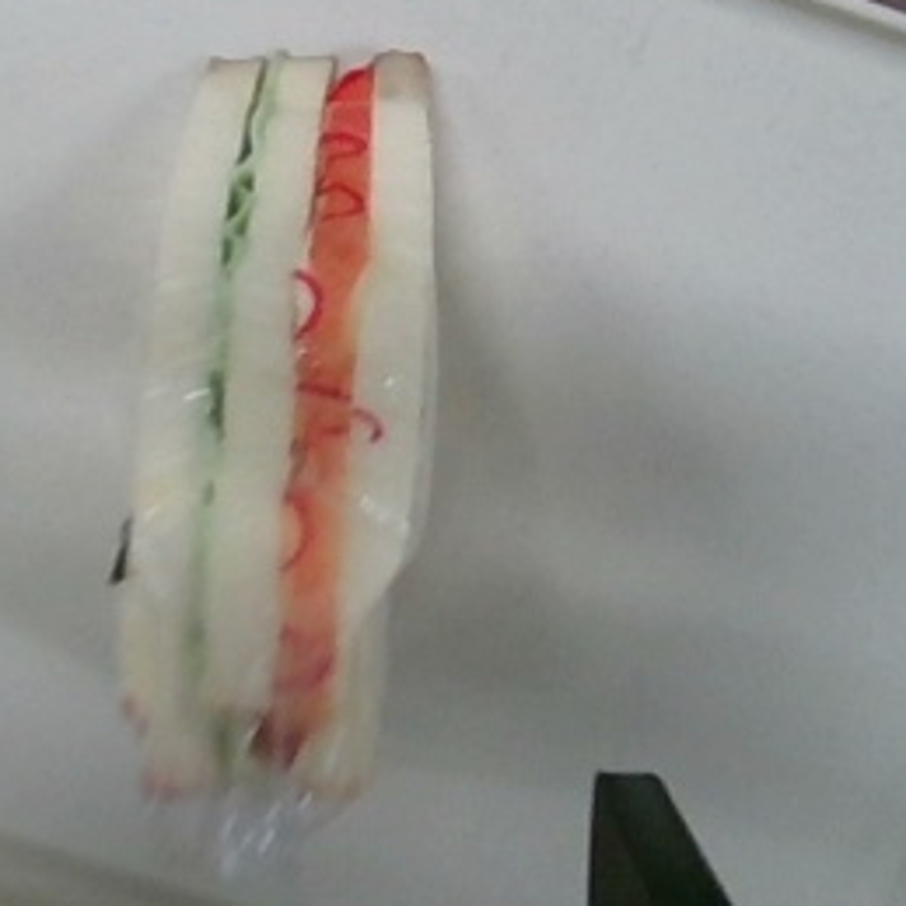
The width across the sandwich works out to 5.1 cm.
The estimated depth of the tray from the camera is 29.6 cm.
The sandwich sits 23.5 cm from the camera.
